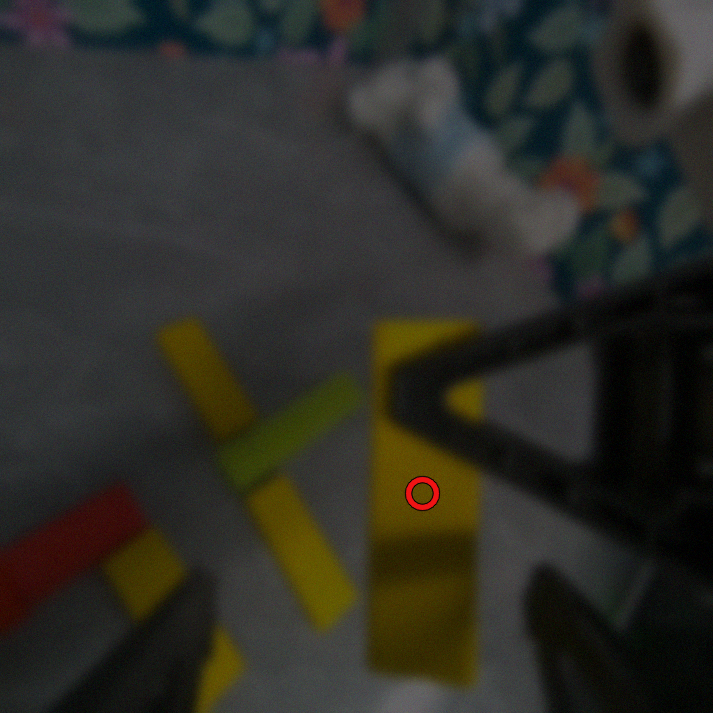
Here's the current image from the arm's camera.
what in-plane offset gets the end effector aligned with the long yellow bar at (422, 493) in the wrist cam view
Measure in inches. You'd go 0.4 in to the right and 0.4 in up.
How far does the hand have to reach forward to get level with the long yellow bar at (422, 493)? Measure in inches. 0.7 in along the approach axis.
